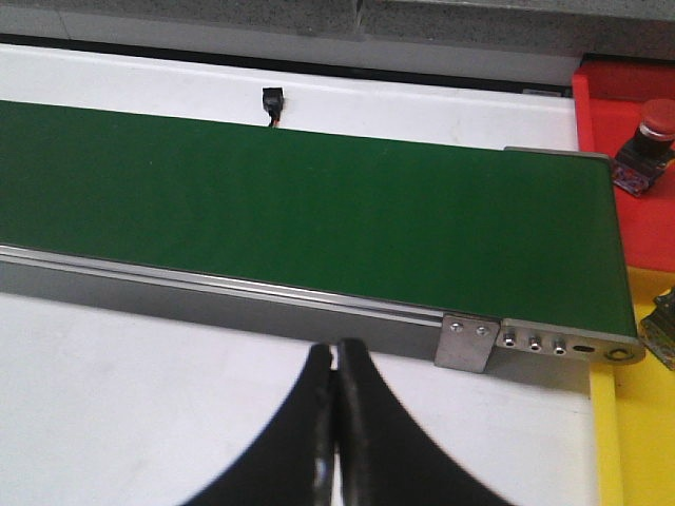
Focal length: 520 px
Prompt: What's the depth to the spot at pixel (112, 456)? A rough figure will do.
Response: about 34cm

Prompt: Ranking the spot at pixel (503, 189) and the spot at pixel (50, 128) by distance from the camera, which comes out farther?
Response: the spot at pixel (50, 128)

Prompt: How far apart are the spot at pixel (168, 179) and the spot at pixel (243, 378) in real space, point to point? A rough figure will do.
Response: about 16cm

